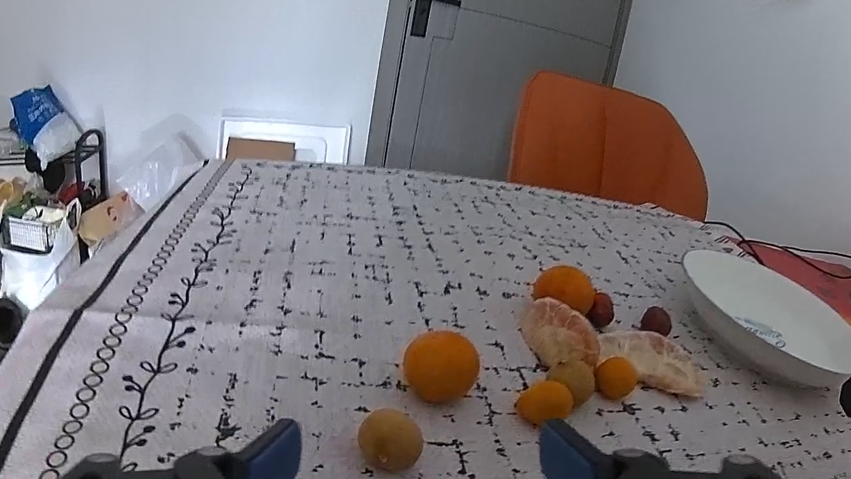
Q: gripper aperture needed for the brownish round fruit located at (x=389, y=439)?
A: about 2.9 cm
Q: Can you measure the brownish round fruit located at (x=389, y=439) to the orange chair located at (x=605, y=144)?
A: about 89.6 cm
Q: How far into the scene is the orange chair located at (x=605, y=144), counting from the camera?
A: about 92.9 cm
Q: For the brownish round fruit located at (x=389, y=439) and the white bowl located at (x=769, y=321), which is farther from the camera?
A: the white bowl
